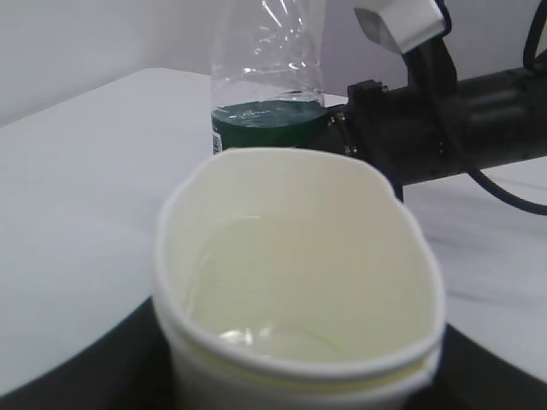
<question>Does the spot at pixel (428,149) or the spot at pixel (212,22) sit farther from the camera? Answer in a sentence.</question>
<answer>That's the spot at pixel (212,22).</answer>
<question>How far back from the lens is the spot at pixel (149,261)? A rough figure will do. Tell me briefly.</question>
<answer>About 0.27 m from the camera.</answer>
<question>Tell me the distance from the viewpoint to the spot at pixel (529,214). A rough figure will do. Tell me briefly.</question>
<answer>Around 0.35 m.</answer>
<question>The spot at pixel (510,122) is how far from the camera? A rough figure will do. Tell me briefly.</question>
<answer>Close to 0.22 m.</answer>
